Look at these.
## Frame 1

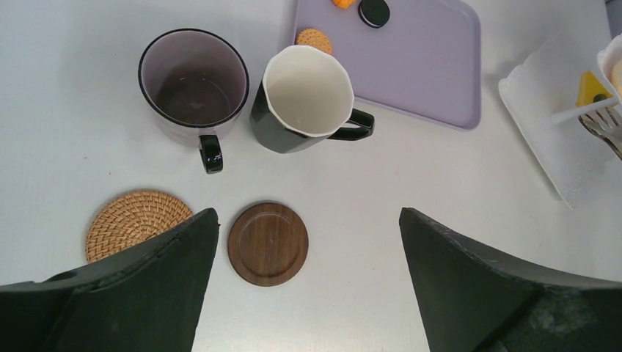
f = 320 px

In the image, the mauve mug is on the left.
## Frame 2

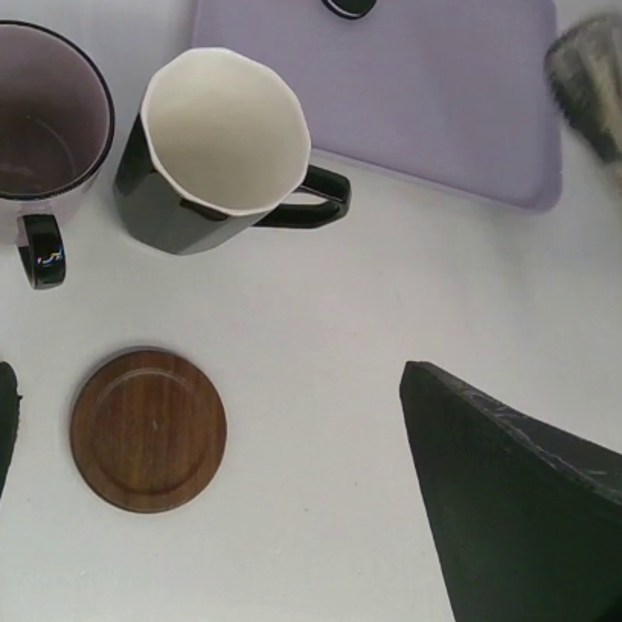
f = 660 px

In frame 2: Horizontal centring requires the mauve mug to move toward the right.
